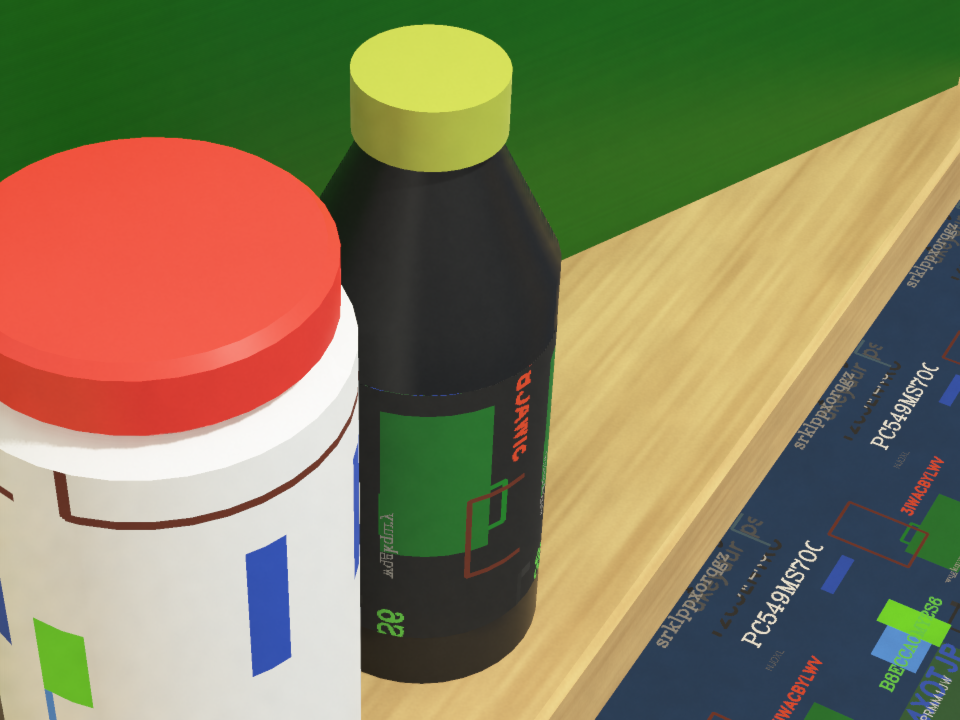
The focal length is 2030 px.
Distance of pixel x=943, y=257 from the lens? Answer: 169.3 cm
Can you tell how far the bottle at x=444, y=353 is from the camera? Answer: 38.5 cm
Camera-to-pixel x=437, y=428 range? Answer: 39.7 cm
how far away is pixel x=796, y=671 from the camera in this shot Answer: 134.3 cm
